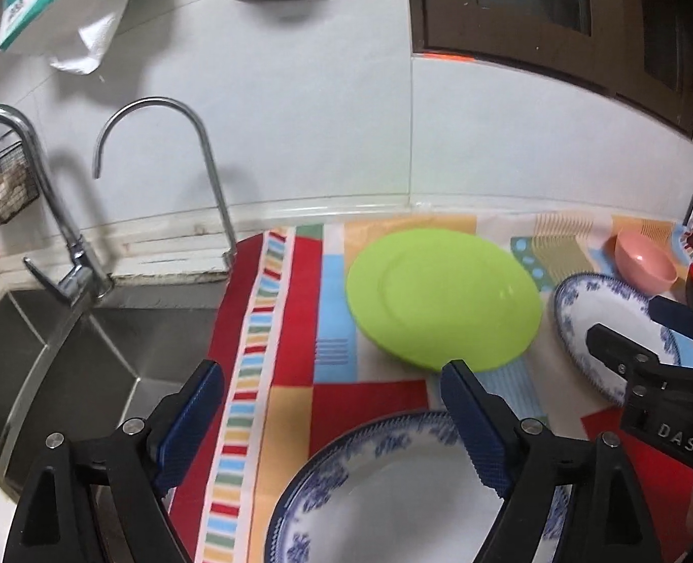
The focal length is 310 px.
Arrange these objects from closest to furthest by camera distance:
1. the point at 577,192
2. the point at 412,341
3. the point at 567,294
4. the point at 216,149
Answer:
the point at 412,341 < the point at 567,294 < the point at 216,149 < the point at 577,192

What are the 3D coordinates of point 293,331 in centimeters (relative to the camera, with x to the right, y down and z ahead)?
(-5.3, 5.2, 31.3)

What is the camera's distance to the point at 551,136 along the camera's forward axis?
0.335m

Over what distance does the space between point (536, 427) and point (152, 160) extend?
1.591ft

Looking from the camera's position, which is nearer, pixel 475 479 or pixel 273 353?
pixel 475 479

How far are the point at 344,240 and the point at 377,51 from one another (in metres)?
0.244

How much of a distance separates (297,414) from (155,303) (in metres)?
0.273

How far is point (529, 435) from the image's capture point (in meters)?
0.067

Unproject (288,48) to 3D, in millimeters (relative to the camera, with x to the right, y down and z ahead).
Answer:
(-62, -265, 277)

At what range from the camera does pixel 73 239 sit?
1.063 feet

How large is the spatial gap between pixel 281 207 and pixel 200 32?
10.50 inches

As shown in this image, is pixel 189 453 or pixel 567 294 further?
pixel 567 294

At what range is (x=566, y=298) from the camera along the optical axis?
30.8cm

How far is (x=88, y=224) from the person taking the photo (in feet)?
1.358

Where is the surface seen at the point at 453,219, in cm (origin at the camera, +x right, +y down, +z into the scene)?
(14.5, -8.3, 39.9)

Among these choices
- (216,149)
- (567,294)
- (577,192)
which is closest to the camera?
(567,294)

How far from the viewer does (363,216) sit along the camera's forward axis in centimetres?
41.1

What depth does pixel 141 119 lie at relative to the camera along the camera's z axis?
0.315 m

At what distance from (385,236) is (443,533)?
0.343m

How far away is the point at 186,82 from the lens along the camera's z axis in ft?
0.955

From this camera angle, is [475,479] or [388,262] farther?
[388,262]

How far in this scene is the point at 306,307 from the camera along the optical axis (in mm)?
337

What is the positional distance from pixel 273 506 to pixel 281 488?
0.055 ft
